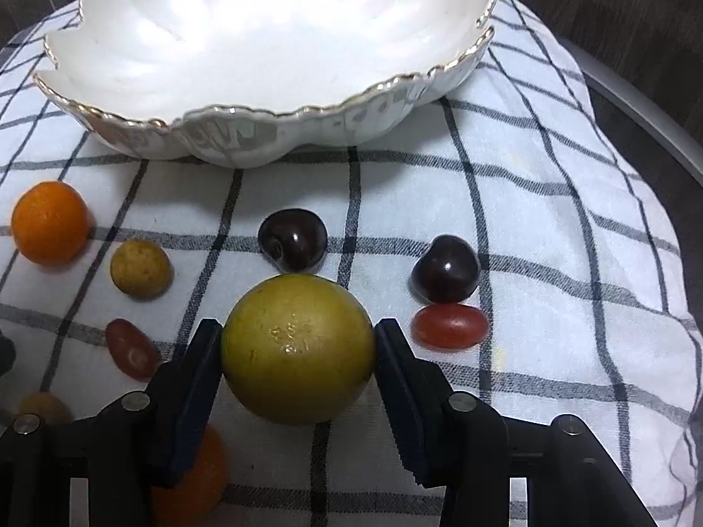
Question: To put the yellow-green fruit located at (297, 339) on the opposite side of the glossy dark red oblong fruit located at (440, 324) in the camera's view, should it be moved right or left?
Answer: Right.

Question: In which direction, left or right, would the bowl located at (231, 53) travel across the frame if it were brought toward the middle?
Answer: Right.

